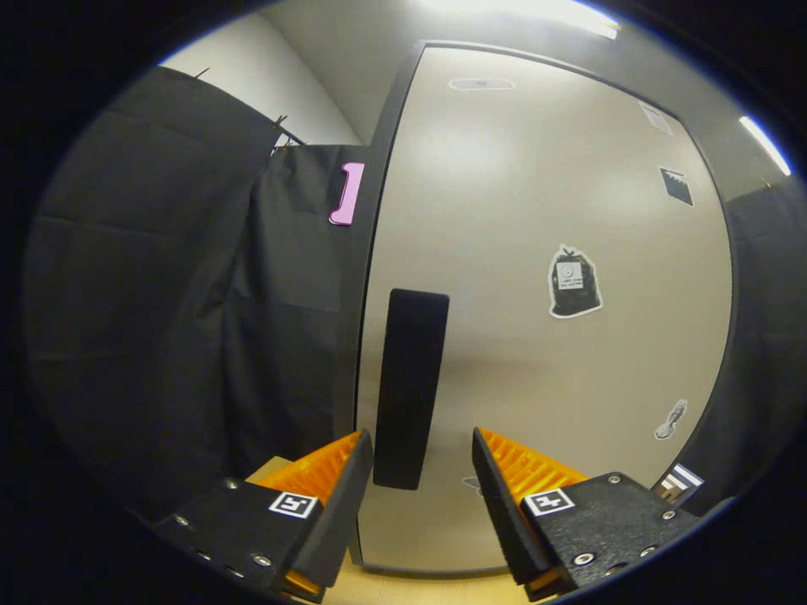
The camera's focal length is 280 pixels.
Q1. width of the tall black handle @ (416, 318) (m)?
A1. 0.031 m

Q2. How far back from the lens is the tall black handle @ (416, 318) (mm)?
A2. 146 mm

